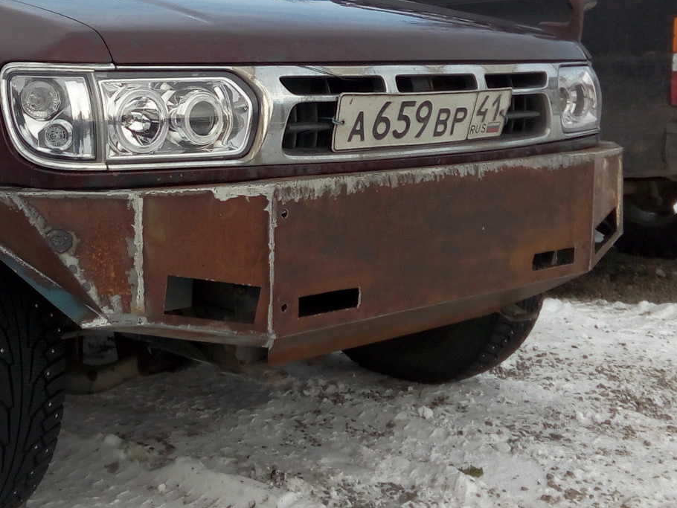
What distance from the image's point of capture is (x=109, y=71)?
71.7 inches

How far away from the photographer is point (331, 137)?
6.80 feet

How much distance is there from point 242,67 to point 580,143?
1132 millimetres

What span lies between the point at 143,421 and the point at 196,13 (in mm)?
1489

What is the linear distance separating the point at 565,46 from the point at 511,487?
1161 millimetres

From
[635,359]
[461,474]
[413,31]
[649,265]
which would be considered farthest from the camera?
[649,265]

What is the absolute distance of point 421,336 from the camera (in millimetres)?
3387

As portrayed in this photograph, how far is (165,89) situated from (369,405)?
65.8 inches

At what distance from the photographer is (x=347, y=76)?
2.09 m

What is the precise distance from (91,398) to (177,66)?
68.1 inches

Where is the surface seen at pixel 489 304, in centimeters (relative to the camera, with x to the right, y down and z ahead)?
(34, 12, 242)

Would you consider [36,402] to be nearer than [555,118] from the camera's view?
Yes

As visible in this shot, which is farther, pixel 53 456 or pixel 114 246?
pixel 53 456

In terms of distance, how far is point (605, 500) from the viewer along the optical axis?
2691 mm

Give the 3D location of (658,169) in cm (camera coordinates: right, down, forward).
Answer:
(132, -36, 441)

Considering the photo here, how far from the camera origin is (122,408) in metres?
3.23

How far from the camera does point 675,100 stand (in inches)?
171

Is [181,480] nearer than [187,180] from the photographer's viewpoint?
No

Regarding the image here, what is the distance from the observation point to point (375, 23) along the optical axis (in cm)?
230

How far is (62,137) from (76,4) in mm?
344

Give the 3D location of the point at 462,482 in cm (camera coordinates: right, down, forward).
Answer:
(31, 59, 272)

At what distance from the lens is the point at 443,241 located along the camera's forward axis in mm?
2199

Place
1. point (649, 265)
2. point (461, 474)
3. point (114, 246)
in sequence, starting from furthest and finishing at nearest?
1. point (649, 265)
2. point (461, 474)
3. point (114, 246)
